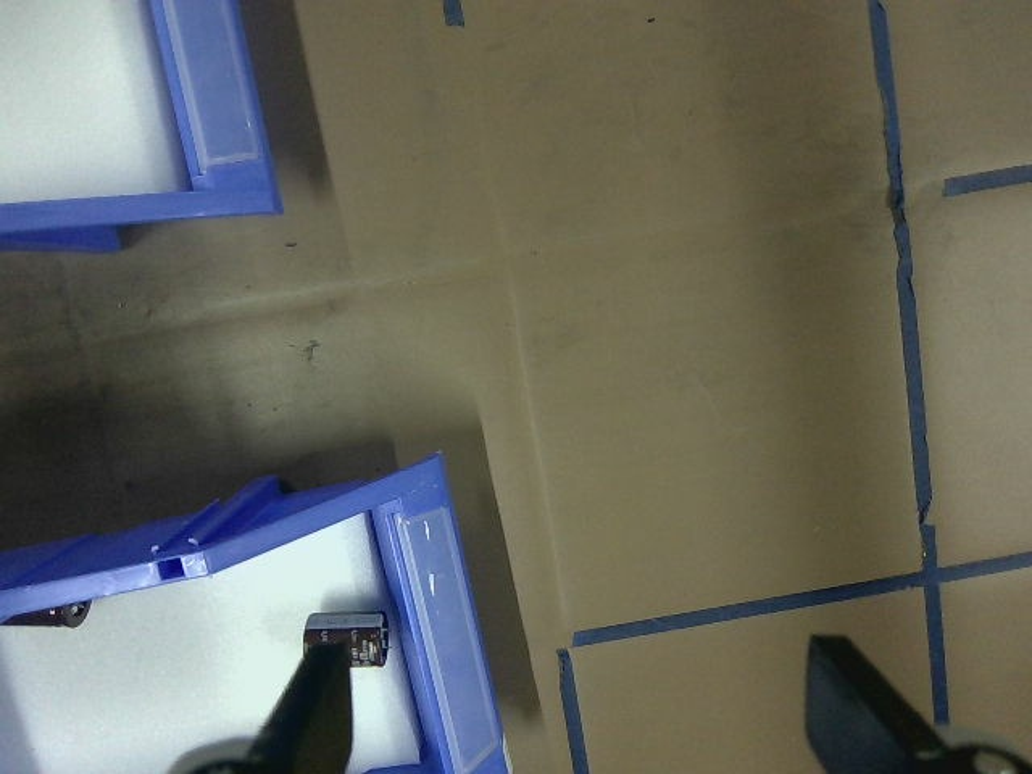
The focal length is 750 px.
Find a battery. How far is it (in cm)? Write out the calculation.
Pixel: (357, 629)
Edges: (303, 641), (387, 638)
Apparent size = sqrt((387 - 303)^2 + (641 - 638)^2) = 84 px
Real size ≈ 5.0 cm
Depth = focal length * real size / apparent size = 750 * 5.0 / 84 = 44.6 cm
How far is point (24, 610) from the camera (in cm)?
31.5
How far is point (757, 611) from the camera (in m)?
0.472
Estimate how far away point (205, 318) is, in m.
0.433
